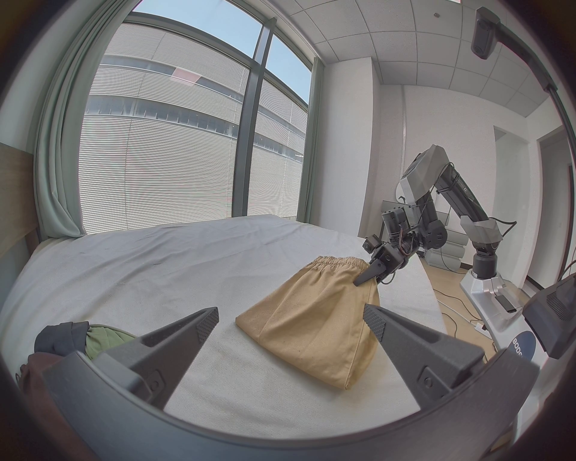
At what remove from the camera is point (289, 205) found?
2.102 metres

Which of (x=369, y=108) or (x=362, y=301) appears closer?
(x=362, y=301)

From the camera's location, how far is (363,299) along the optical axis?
240 mm

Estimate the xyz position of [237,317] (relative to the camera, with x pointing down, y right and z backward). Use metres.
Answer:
(0.176, -0.102, -0.281)

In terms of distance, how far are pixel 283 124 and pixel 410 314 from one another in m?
2.140

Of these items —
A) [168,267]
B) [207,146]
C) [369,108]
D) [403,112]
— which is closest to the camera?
[168,267]

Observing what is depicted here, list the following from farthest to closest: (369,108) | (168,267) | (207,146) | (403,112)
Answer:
(403,112) > (369,108) > (207,146) > (168,267)

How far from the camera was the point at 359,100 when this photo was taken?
1.614 meters

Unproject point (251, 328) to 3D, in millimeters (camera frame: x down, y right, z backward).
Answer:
(184, -68, -258)

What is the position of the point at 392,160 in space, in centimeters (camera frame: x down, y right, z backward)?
(-114.6, 170.4, -210.9)

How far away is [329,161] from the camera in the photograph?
6.561 feet

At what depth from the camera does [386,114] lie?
196.8 cm

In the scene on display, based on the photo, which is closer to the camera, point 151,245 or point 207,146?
point 151,245

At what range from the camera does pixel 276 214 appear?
1.945 meters

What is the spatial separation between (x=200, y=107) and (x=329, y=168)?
167.8 centimetres

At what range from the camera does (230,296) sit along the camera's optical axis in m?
0.367

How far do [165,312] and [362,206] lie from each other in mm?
2105

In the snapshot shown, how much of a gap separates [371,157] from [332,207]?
2.888ft

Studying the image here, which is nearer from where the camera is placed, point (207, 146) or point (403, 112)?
point (207, 146)

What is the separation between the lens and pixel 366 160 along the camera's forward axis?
1.758m

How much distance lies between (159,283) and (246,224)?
83.4 cm

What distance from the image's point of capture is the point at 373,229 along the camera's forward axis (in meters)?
2.422

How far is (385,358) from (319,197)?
209.7 cm
